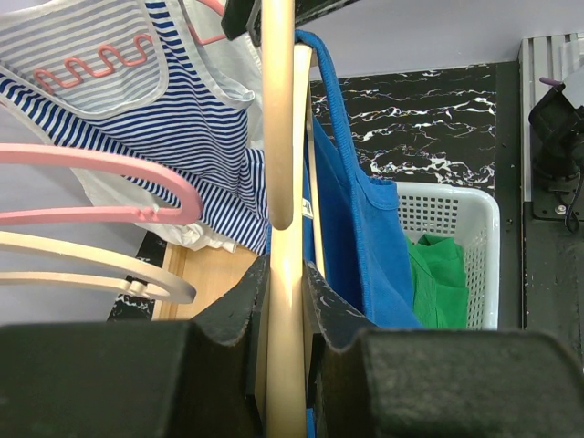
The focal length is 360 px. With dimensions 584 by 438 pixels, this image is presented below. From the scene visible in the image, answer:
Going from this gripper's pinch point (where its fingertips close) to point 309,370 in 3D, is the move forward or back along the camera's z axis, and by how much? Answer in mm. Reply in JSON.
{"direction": "back", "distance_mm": 55}

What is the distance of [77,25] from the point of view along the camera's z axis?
38.3 cm

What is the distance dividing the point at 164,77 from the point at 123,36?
59 mm

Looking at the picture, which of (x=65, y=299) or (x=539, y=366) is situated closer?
(x=539, y=366)

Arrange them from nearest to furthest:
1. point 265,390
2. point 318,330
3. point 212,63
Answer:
1. point 318,330
2. point 265,390
3. point 212,63

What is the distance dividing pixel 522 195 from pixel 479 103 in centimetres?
21.4

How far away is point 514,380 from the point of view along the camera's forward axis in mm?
31

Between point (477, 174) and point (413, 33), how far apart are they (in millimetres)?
339

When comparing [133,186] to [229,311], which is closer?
[229,311]

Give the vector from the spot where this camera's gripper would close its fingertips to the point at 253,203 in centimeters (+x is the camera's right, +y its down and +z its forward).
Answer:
(-7.1, -5.4, 49.7)

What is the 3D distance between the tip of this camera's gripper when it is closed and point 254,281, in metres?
0.037

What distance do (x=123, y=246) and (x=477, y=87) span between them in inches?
31.62

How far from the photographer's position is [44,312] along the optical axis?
24.37 inches

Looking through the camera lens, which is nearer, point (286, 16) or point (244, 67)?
point (286, 16)

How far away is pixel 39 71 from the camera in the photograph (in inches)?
16.69

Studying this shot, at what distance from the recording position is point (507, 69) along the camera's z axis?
27.48 inches

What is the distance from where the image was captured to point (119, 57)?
1.367 ft

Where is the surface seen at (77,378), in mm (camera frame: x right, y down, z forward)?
(-19, 14, 31)

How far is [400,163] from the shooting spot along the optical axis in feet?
2.217

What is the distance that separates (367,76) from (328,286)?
0.804 meters

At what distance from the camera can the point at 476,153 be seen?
0.633m

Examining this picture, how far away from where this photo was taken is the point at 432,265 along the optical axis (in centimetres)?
48.0

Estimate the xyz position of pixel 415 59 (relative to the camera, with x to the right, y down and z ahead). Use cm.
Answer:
(26.9, -35.7, 77.6)

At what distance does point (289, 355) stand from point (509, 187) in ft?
2.016

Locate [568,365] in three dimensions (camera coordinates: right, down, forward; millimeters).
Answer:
(25, 13, 32)

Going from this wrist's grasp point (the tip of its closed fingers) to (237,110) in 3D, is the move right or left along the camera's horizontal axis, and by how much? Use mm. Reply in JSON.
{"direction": "left", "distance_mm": 70}

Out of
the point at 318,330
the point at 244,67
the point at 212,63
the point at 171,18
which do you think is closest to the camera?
the point at 318,330
